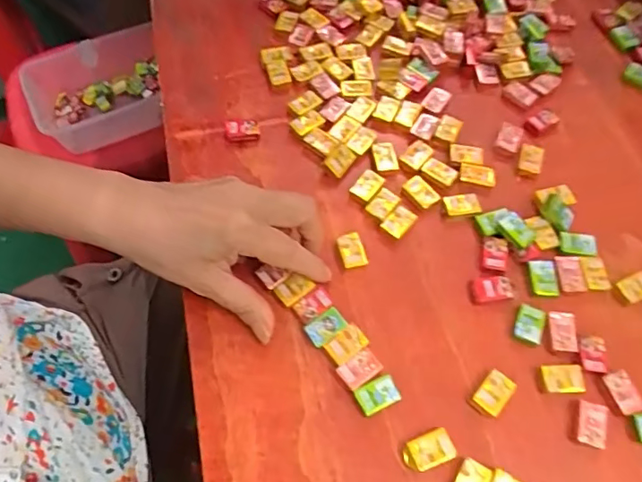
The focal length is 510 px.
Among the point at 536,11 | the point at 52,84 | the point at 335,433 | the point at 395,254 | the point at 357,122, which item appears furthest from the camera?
the point at 52,84

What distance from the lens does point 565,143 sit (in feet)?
1.376

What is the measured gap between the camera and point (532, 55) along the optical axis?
0.443 meters

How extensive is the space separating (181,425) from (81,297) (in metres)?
0.520

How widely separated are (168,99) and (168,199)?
0.458ft

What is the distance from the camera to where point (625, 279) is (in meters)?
0.356

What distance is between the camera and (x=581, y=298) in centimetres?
35.0

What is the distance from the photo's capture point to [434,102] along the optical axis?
41.9 centimetres

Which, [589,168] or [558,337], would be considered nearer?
[558,337]

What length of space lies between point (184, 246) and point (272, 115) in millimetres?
163

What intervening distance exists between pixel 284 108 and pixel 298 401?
0.230 metres

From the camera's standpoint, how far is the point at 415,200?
1.248 ft

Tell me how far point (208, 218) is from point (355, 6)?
10.99 inches

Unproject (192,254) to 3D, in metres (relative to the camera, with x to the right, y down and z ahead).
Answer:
(-0.076, 0.008, 0.299)

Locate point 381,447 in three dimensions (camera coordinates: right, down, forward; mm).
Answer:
(36, 123, 305)

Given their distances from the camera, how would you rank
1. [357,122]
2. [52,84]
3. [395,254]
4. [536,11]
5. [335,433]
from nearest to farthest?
[335,433]
[395,254]
[357,122]
[536,11]
[52,84]

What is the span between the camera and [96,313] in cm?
42.0

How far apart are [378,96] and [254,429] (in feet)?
0.896

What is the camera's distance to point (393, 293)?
0.350m

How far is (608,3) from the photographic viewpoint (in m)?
0.489

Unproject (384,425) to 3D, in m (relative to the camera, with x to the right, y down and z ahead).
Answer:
(0.038, 0.111, 0.310)

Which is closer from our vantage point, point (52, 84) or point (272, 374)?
point (272, 374)
